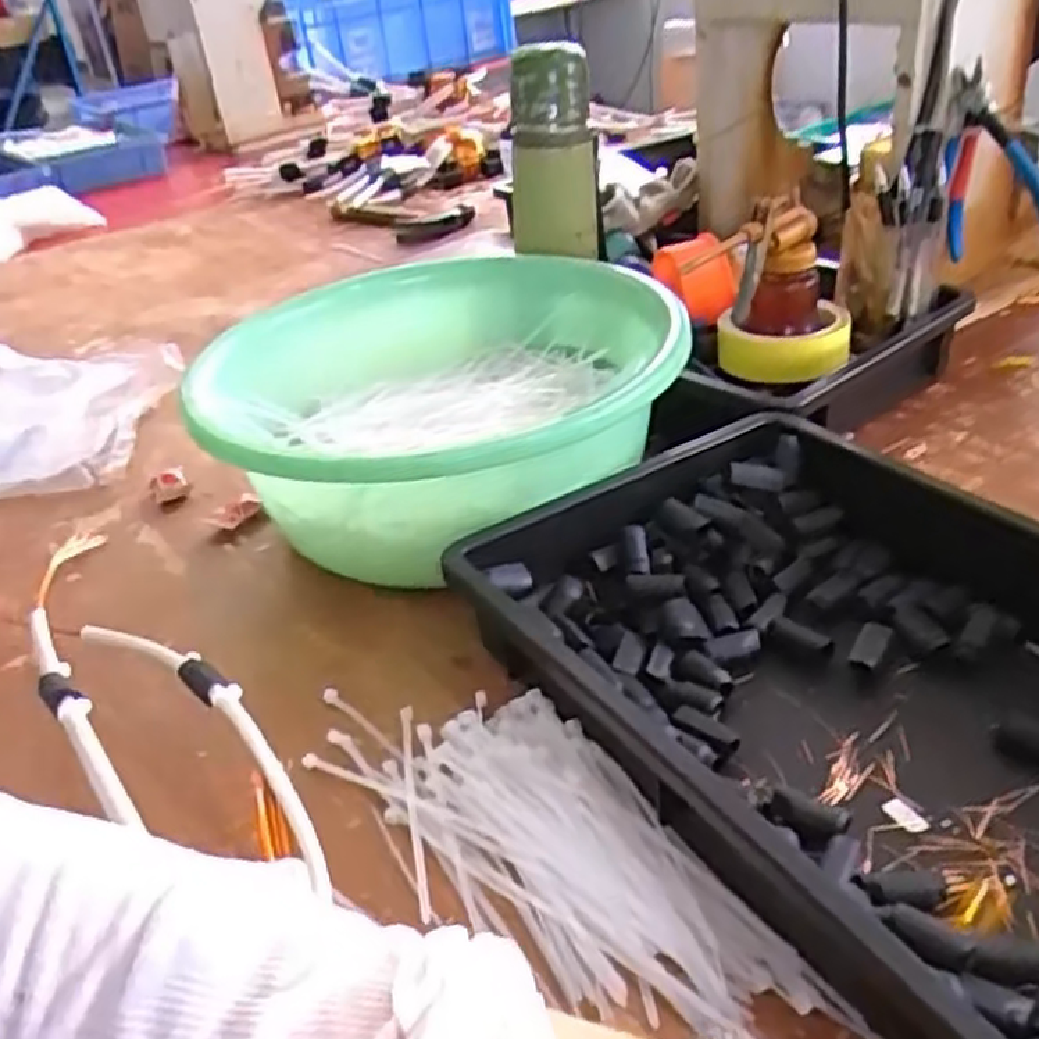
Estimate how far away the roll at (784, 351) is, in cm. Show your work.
Edge pixels: (717, 352), (851, 338)
Physical size ≈ 10.1 cm
Size in pixels = √((851 − 717)² + (352 − 338)²) = 135 px
Focal length ≈ 1000 px
Depth = focal length × physical size ÷ size in pixels = 1000 × 10.1 ÷ 135 = 74.8 cm
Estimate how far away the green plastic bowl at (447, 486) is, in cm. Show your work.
Edge pixels: (181, 381), (675, 381)
Physical size ≈ 32.5 cm
Size in pixels = 675 − 181 = 494 px
Depth = focal length × physical size ÷ size in pixels = 1000 × 32.5 ÷ 494 = 65.8 cm
